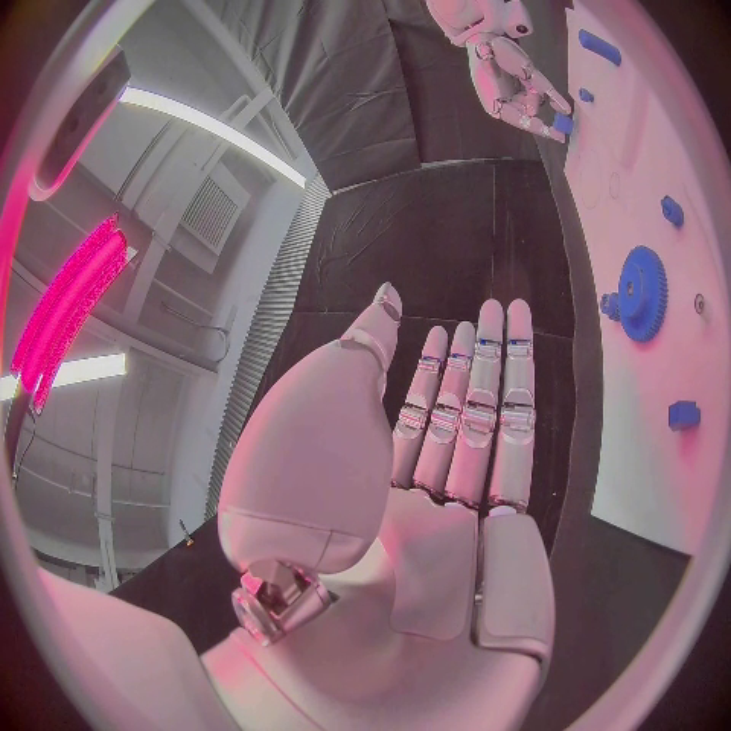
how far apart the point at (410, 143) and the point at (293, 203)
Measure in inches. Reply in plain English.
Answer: The point at (410, 143) and the point at (293, 203) sit about 54.7 inches from each other.
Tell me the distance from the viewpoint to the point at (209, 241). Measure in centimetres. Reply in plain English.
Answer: The estimated depth of the point at (209, 241) from the camera is 159.0 centimetres.
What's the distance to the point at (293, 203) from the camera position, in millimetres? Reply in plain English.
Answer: In this image, the depth of the point at (293, 203) is roughly 1786 millimetres.
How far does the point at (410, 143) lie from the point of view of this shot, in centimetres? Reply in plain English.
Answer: The range from the camera to the point at (410, 143) is 88.8 centimetres.
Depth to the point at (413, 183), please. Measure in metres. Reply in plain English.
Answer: Seen from the camera, the point at (413, 183) lies at a depth of 0.961 metres.
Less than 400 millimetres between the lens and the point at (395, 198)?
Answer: no
